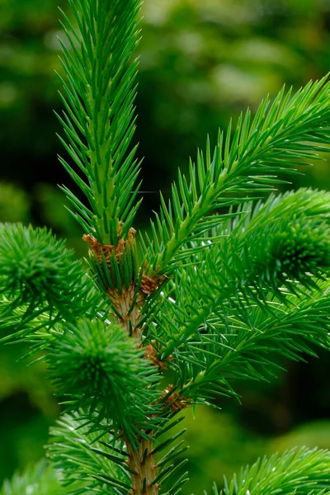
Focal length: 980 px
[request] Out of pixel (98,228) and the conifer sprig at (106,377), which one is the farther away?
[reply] Pixel (98,228) is farther.
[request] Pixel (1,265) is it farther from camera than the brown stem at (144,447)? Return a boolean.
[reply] False
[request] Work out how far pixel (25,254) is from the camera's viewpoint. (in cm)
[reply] Somewhere near 36.7 centimetres.
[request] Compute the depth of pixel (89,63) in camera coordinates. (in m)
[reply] Around 0.413 metres.
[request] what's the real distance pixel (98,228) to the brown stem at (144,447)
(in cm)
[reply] It comes to 9.9 centimetres.
